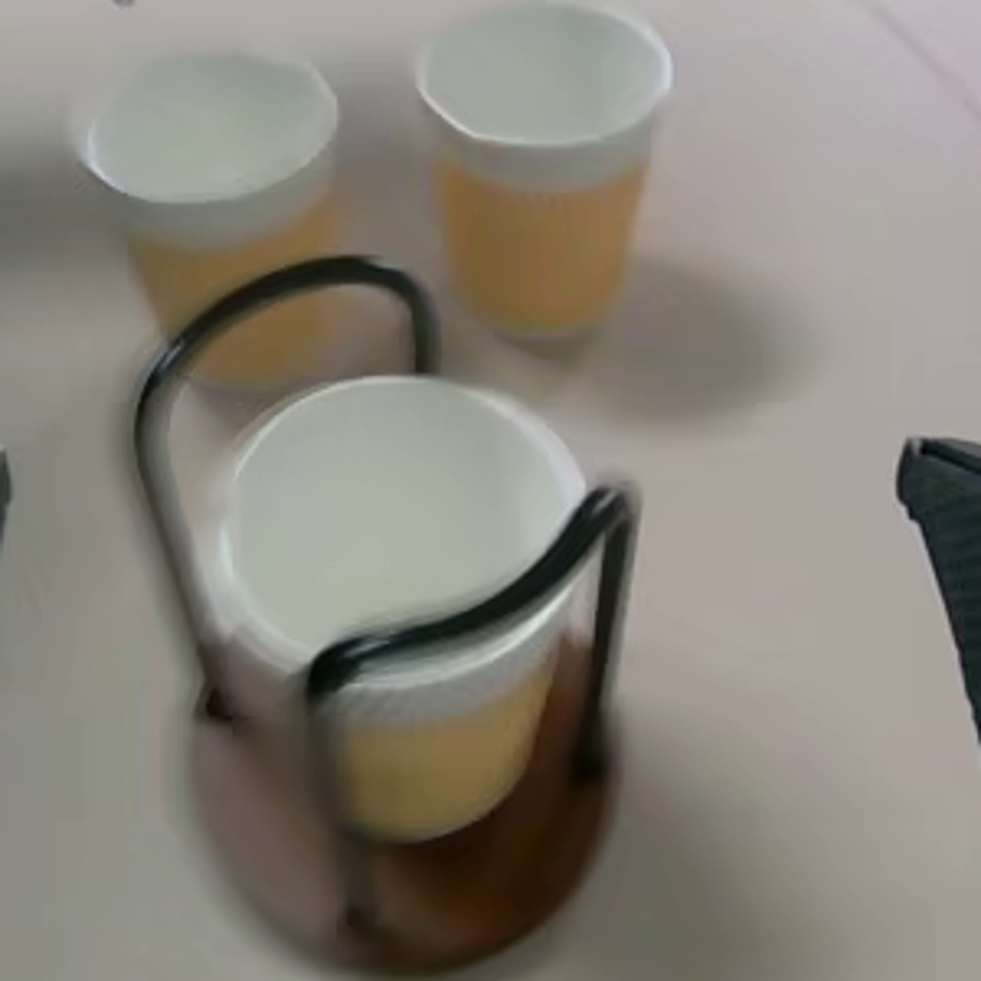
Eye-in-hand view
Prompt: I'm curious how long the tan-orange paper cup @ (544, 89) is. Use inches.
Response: 3.9 in

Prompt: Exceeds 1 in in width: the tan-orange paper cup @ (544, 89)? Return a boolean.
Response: true

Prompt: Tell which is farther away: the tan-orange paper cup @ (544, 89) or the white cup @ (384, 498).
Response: the tan-orange paper cup

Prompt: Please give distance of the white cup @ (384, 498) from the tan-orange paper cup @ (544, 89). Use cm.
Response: 17.1 cm

